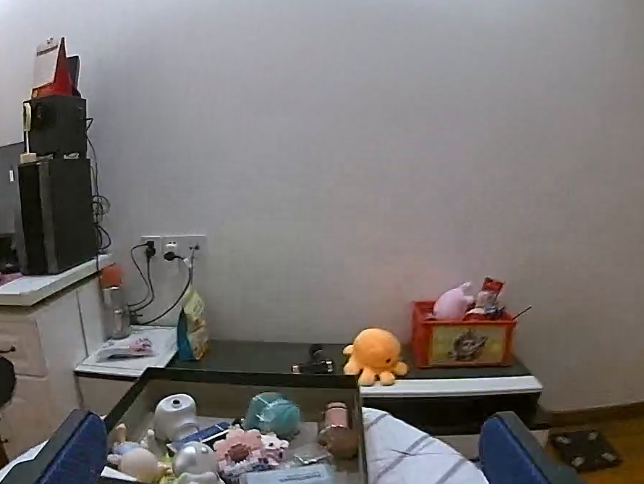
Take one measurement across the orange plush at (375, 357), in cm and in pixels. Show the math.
Physical size: about 15.5 cm
Edge pixels: (374, 327), (376, 379)
Apparent size = sqrt((376 - 374)^2 + (379 - 327)^2) = 52 px
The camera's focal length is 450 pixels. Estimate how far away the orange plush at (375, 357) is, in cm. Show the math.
Distance from the camera = focal length * physical size / apparent size = 450 * 15.5 / 52 = 134.1 cm
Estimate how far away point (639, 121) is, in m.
1.29
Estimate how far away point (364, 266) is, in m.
1.54
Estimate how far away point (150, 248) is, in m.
1.58
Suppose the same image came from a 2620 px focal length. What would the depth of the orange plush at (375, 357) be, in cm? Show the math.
Distance from the camera = focal length * physical size / apparent size = 2620 * 15.5 / 52 = 781.0 cm
